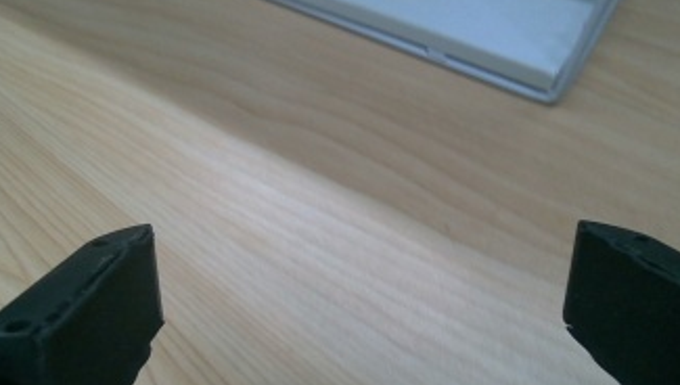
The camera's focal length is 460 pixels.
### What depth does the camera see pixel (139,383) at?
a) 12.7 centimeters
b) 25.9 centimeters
a

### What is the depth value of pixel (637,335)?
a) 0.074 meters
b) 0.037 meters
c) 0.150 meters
a

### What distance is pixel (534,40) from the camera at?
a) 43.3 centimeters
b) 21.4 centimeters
b

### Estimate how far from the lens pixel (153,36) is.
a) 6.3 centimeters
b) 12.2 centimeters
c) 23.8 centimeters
c

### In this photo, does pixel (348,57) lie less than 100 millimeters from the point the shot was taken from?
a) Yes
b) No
b

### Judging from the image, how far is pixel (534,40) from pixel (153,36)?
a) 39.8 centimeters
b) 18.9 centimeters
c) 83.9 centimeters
b

